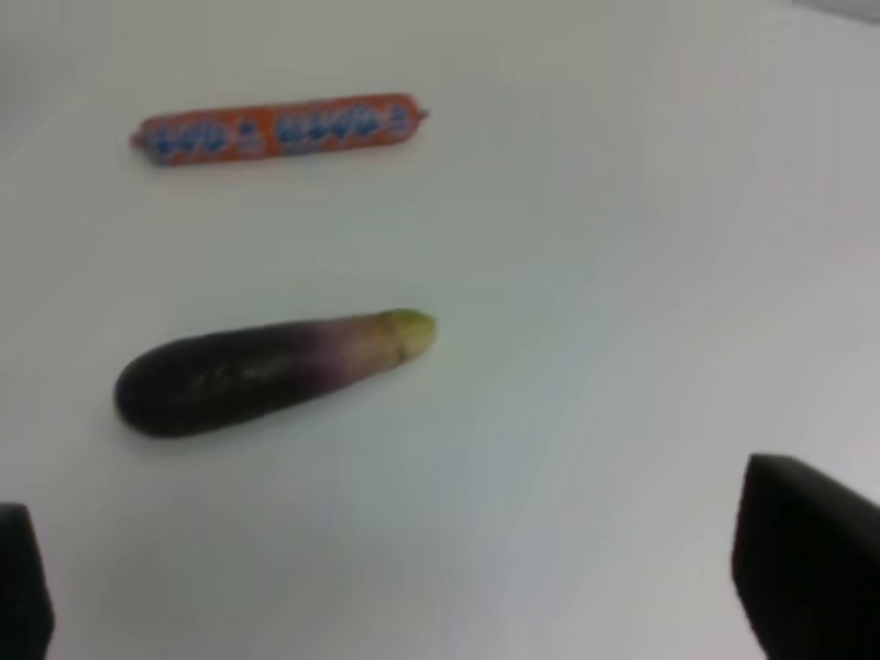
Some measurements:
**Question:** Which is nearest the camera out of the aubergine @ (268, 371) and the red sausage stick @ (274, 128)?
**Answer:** aubergine

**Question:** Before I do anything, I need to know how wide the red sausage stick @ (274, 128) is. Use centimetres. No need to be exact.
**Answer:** 3

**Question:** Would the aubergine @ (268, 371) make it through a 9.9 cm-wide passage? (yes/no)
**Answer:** Yes.

